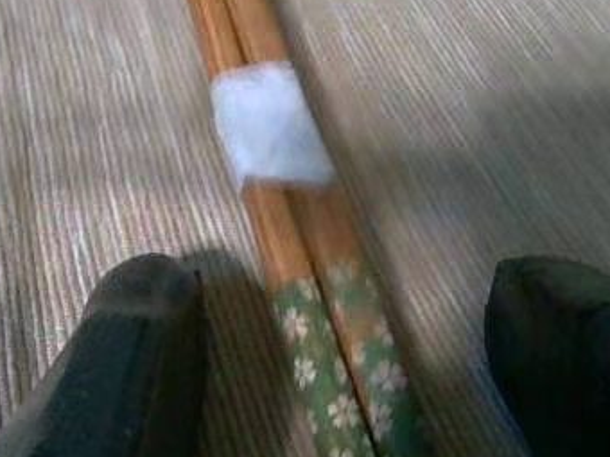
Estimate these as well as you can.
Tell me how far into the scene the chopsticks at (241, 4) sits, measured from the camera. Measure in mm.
Around 123 millimetres.

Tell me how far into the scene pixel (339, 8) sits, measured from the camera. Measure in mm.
Around 136 millimetres.

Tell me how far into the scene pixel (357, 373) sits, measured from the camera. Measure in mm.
Around 92 millimetres.

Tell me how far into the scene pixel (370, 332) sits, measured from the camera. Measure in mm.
Around 95 millimetres.

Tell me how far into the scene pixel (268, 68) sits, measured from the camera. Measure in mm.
Around 115 millimetres.

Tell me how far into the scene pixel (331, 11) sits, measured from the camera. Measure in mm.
Around 136 millimetres.

